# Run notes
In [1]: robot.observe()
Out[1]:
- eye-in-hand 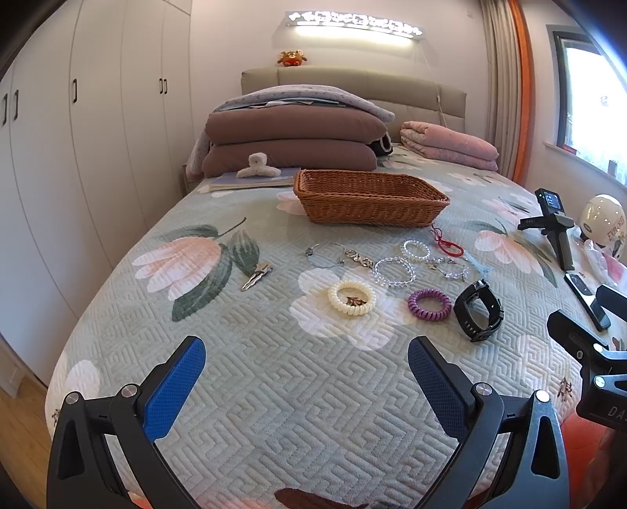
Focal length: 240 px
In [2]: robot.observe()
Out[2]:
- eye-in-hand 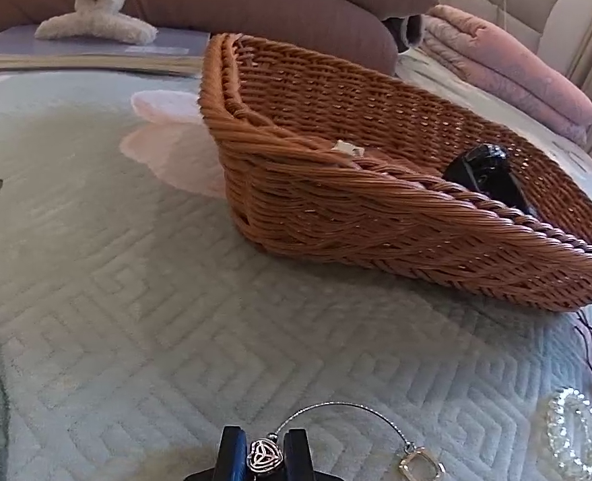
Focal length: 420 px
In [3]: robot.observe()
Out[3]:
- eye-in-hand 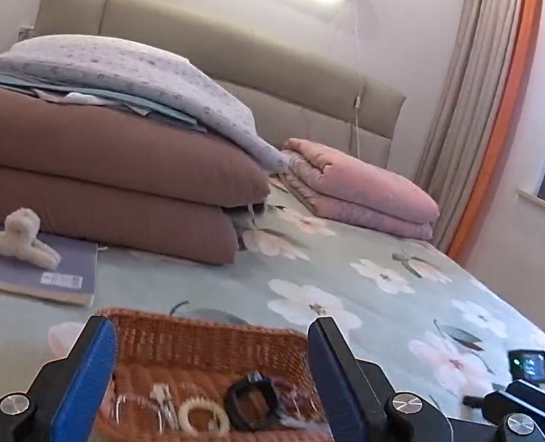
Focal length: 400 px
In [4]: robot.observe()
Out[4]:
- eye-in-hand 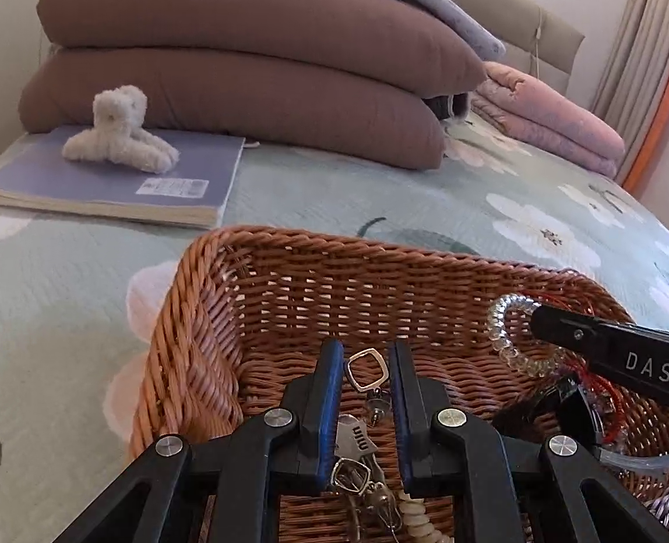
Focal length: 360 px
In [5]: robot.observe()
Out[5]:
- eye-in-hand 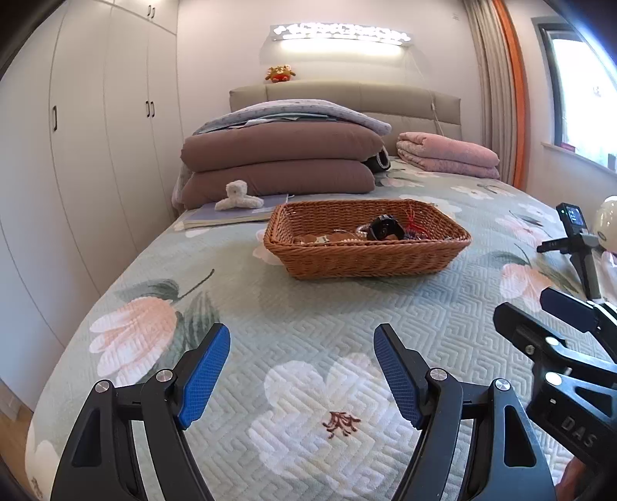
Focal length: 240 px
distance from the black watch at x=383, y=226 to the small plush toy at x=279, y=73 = 175.3 cm
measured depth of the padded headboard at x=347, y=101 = 142.6 cm
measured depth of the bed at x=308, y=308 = 27.7 cm
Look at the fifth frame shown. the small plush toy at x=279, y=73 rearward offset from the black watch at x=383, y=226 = 103.0 cm
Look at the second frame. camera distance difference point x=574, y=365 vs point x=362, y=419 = 7.2 cm
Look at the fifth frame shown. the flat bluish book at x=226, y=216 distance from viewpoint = 54.8 cm
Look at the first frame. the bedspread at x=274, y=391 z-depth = 18.5 cm
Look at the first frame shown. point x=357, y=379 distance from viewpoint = 19.3 cm
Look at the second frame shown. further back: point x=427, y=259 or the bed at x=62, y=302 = point x=427, y=259
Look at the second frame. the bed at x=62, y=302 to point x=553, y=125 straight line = 153.1 cm
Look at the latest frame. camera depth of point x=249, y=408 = 17.1 cm
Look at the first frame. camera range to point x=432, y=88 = 139.3 cm
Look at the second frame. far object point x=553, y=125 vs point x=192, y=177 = point x=553, y=125
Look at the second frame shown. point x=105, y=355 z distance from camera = 12.3 cm
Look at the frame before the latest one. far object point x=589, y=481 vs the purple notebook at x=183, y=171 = the purple notebook at x=183, y=171
